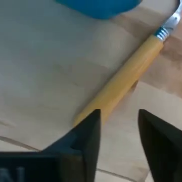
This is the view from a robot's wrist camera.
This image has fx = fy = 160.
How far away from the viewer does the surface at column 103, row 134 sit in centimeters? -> 14.4cm.
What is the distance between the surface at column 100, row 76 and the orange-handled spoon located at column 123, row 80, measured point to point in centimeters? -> 2.0cm.
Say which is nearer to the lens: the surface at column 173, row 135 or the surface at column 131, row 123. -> The surface at column 173, row 135.
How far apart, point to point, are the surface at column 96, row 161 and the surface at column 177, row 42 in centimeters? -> 11.2cm.
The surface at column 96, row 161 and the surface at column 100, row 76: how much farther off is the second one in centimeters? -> 5.0cm.
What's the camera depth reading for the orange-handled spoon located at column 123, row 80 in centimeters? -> 13.0cm.
